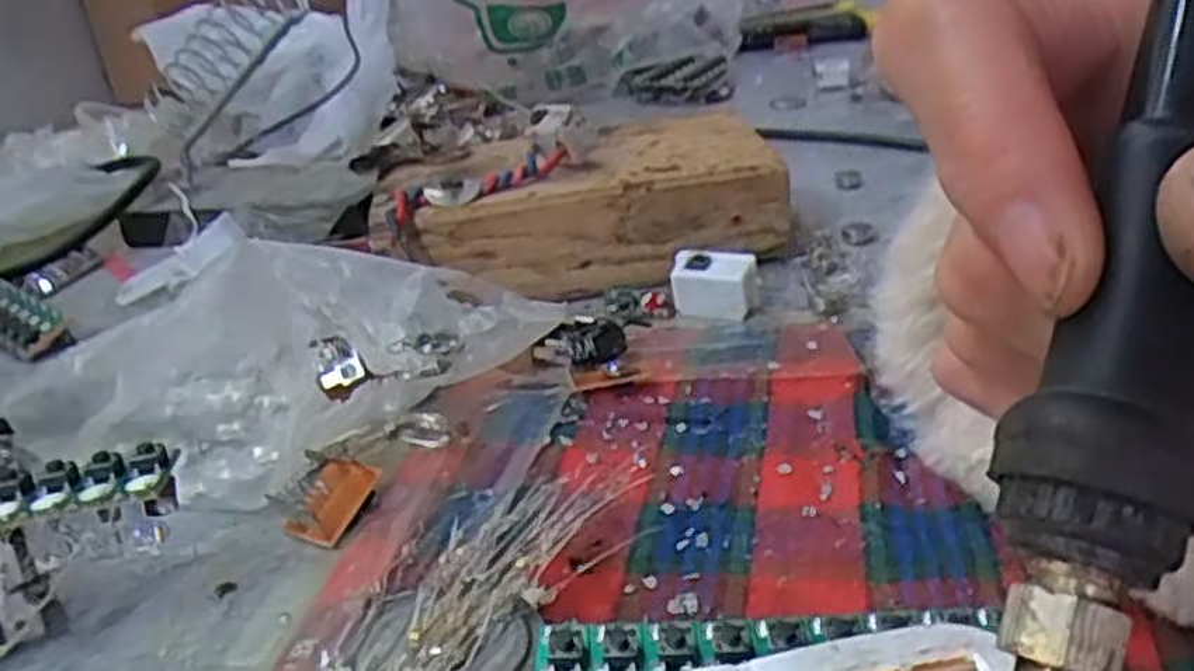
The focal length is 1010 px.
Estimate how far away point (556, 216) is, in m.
0.35
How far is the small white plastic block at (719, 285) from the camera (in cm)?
33.0
